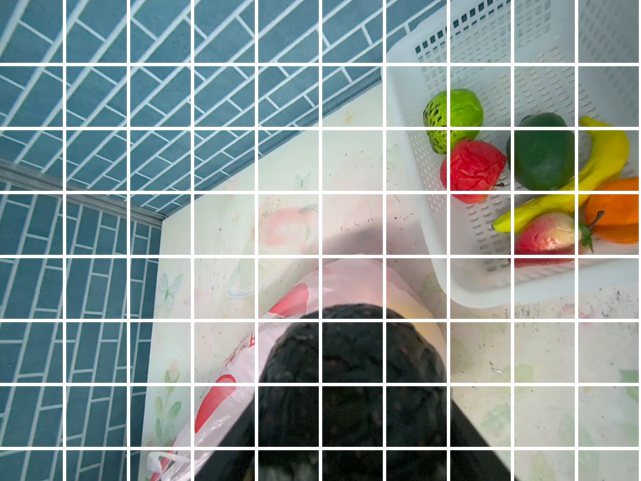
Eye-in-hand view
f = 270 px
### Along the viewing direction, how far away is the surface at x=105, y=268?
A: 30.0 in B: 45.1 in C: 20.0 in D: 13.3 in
A

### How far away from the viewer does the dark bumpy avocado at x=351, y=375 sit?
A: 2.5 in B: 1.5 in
A

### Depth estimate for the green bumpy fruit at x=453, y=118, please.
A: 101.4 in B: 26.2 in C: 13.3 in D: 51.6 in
C

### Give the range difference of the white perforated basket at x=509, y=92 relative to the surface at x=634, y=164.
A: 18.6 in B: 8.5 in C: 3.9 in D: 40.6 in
C

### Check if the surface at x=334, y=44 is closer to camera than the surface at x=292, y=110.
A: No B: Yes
B

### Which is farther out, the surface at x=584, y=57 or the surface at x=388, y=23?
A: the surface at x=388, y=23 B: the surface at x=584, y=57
A

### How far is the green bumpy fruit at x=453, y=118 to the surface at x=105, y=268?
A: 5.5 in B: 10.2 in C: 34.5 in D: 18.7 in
C

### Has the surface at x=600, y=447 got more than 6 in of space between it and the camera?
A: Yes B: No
A

